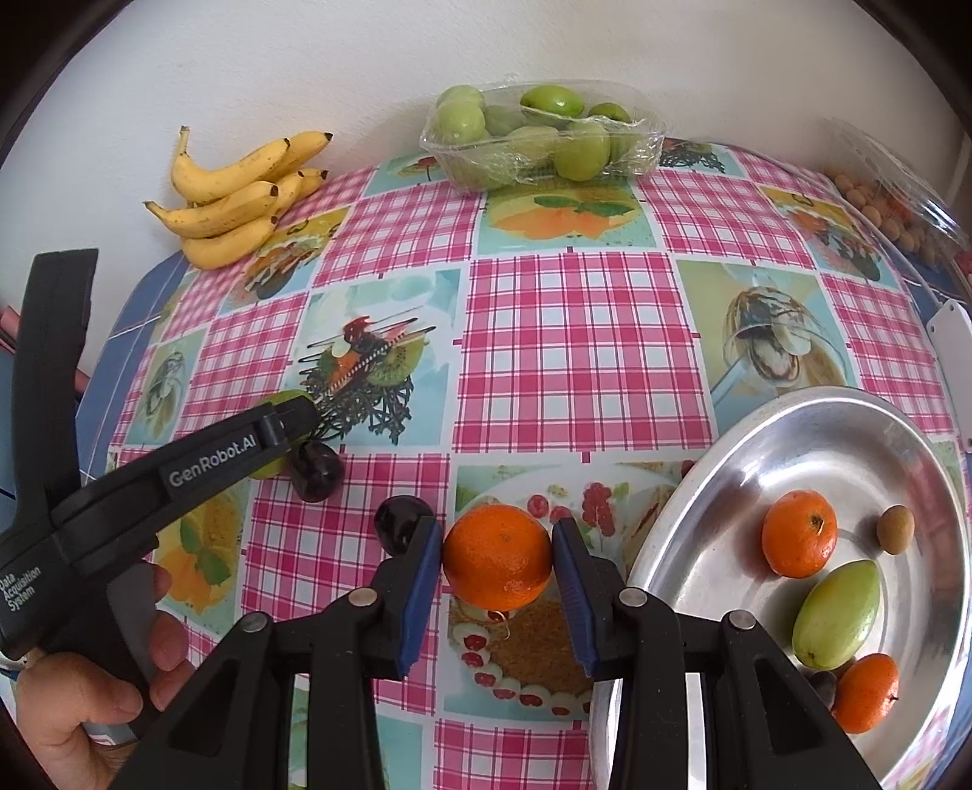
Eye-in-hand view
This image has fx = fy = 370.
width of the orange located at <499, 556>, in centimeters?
3.7
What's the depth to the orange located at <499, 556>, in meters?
0.113
